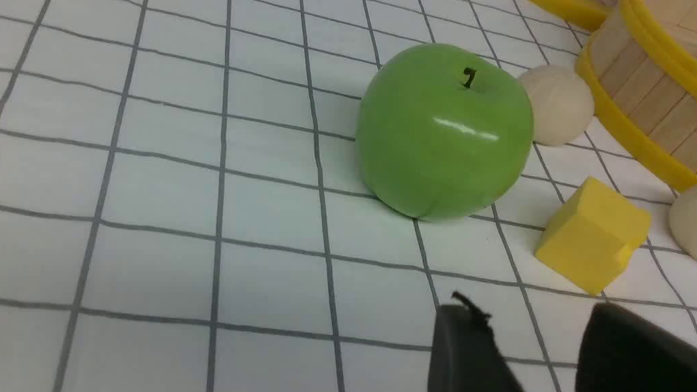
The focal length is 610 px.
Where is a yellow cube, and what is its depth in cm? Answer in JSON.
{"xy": [596, 232], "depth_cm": 27.7}
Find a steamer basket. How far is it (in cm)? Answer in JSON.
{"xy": [651, 62], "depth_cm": 38.2}
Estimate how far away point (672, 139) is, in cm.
37.6
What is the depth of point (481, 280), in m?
0.278
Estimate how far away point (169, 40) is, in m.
0.331
